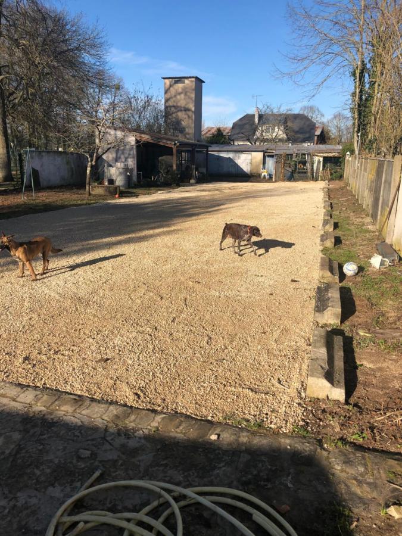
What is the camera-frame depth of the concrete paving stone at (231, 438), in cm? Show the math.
Edges: (209, 432), (248, 442)
Actual size across the view ≈ 27.3 cm
Apparent size = sqrt((248 - 209)^2 + (442 - 432)^2) = 40 px
Focal length ≈ 410 px
Distance from the camera = focal length * actual size / apparent size = 410 * 27.3 / 40 = 279.8 cm
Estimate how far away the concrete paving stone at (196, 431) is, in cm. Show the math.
Edges: (179, 425), (212, 429)
Actual size across the view ≈ 22.8 cm
Apparent size = sqrt((212 - 179)^2 + (429 - 425)^2) = 33 px
Distance from the camera = focal length * actual size / apparent size = 410 * 22.8 / 33 = 283.3 cm
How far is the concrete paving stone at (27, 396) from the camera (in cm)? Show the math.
Edges: (17, 393), (40, 399)
Actual size across the view ≈ 18.3 cm
Apparent size = sqrt((40 - 17)^2 + (399 - 393)^2) = 24 px
Distance from the camera = focal length * actual size / apparent size = 410 * 18.3 / 24 = 312.6 cm
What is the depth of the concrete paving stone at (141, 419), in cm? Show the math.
Edges: (128, 417), (158, 421)
Actual size across the view ≈ 22.0 cm
Apparent size = sqrt((158 - 128)^2 + (421 - 417)^2) = 30 px
Distance from the camera = focal length * actual size / apparent size = 410 * 22.0 / 30 = 300.7 cm
